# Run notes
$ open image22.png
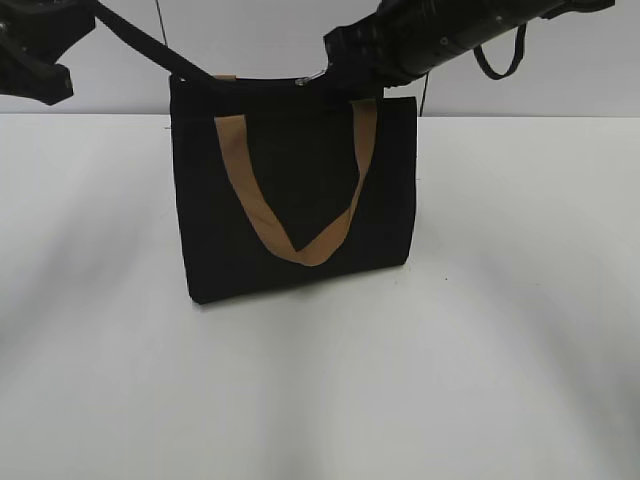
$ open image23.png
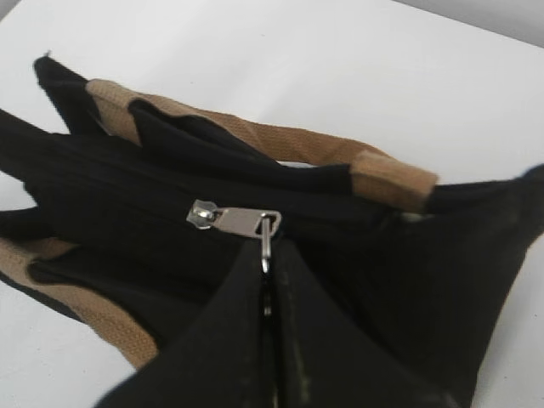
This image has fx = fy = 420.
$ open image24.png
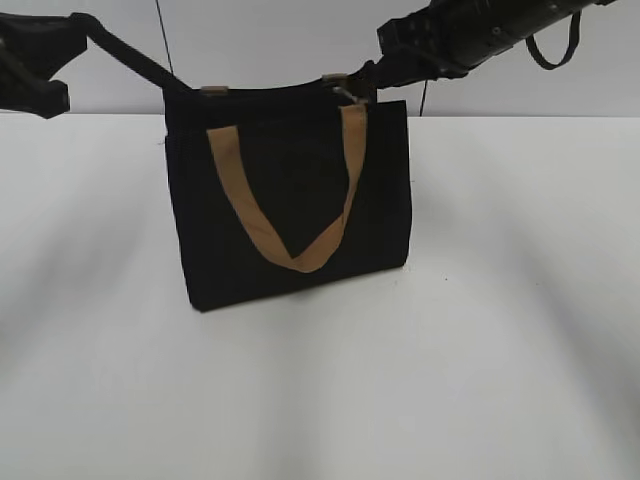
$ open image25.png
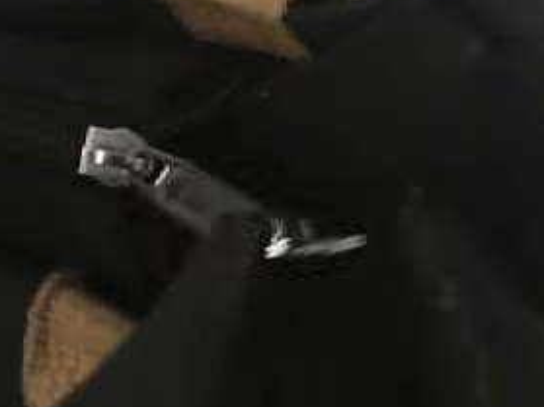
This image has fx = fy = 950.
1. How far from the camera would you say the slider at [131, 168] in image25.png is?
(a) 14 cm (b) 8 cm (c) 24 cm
(a) 14 cm
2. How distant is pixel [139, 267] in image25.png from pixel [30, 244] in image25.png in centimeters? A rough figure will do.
2 cm
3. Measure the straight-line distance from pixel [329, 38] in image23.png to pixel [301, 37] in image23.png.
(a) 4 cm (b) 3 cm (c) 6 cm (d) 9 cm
(b) 3 cm
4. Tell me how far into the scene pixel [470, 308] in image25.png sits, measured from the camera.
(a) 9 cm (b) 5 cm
(a) 9 cm
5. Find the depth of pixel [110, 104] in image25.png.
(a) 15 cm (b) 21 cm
(a) 15 cm
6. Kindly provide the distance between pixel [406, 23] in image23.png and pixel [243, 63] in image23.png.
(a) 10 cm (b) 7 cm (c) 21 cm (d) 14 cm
(d) 14 cm
